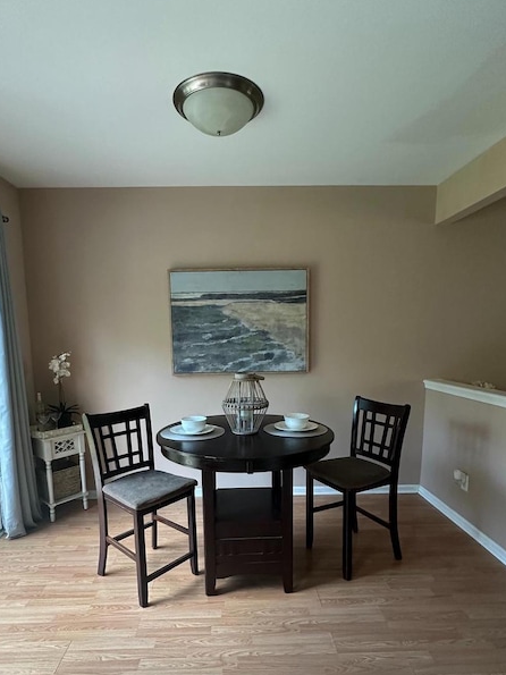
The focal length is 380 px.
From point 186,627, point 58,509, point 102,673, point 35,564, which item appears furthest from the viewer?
point 58,509

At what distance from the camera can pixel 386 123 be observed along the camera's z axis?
2384mm

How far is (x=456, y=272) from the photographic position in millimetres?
3312

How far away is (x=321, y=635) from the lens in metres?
1.58

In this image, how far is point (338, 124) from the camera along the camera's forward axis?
238 cm

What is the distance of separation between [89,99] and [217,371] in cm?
189

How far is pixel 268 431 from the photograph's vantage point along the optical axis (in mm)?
2155

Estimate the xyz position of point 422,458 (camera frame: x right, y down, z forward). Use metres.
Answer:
(1.45, 1.07, 3.23)

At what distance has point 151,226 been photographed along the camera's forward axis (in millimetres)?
3207

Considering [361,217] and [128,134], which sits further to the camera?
[361,217]

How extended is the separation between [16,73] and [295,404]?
2611 mm

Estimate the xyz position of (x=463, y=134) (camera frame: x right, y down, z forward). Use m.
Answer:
(1.23, -1.16, 2.53)

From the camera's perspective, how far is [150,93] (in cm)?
204

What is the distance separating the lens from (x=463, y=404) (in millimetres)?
2756

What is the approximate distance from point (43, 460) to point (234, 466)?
1804 mm

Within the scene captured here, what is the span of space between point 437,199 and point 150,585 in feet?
11.5

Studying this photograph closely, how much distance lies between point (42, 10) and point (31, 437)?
2.40 meters

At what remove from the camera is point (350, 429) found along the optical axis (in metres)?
3.25

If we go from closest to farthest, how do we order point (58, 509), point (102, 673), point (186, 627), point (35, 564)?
point (102, 673)
point (186, 627)
point (35, 564)
point (58, 509)

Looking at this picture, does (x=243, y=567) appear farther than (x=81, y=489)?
No

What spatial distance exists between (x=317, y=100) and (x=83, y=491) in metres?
3.07

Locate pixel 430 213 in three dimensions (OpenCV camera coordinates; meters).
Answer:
(1.42, -0.94, 3.33)

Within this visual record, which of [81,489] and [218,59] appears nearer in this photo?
[218,59]
